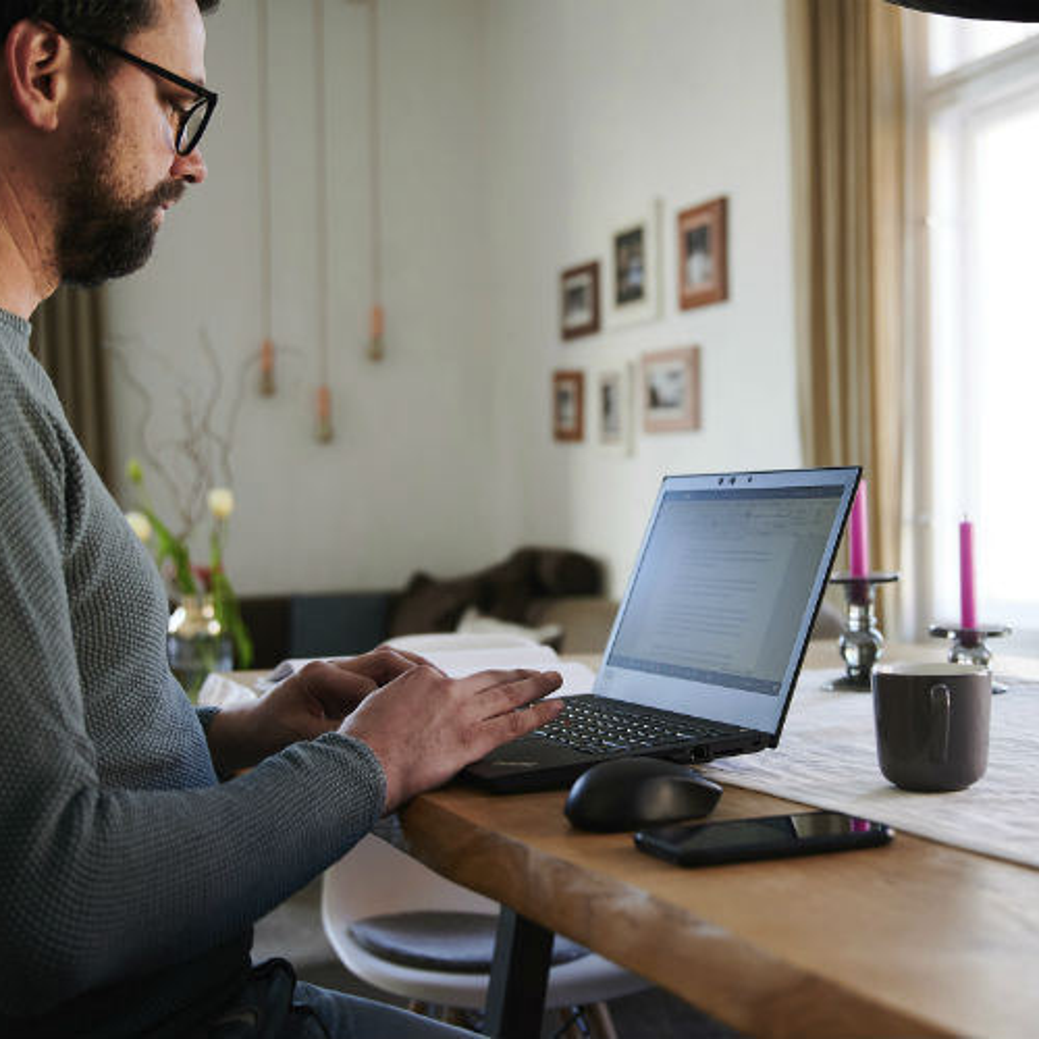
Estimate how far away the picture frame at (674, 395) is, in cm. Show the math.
Opposite edges: (670, 349), (670, 433)
Physical size across the view ≈ 28.6 cm
Size in pixels = 433 − 349 = 84 px
Focal length ≈ 1330 px
Distance = focal length × physical size / size in pixels = 1330 × 28.6 / 84 = 452.8 cm
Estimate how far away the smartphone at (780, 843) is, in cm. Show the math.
Opposite edges: (640, 850), (888, 827)
Physical size across the view ≈ 15.3 cm
Size in pixels = √((888 − 640)² + (850 − 827)²) = 249 px
Distance = focal length × physical size / size in pixels = 1330 × 15.3 / 249 = 81.7 cm
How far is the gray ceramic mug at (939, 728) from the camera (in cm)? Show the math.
Opposite edges: (931, 663), (931, 794)
Physical size across the view ≈ 9.5 cm
Size in pixels = 794 − 663 = 131 px
Distance = focal length × physical size / size in pixels = 1330 × 9.5 / 131 = 96.5 cm
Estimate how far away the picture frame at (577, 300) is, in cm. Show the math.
Opposite edges: (578, 264), (580, 338)
Physical size across the view ≈ 28.5 cm
Size in pixels = √((580 − 578)² + (338 − 264)²) = 74 px
Distance = focal length × physical size / size in pixels = 1330 × 28.5 / 74 = 512.2 cm
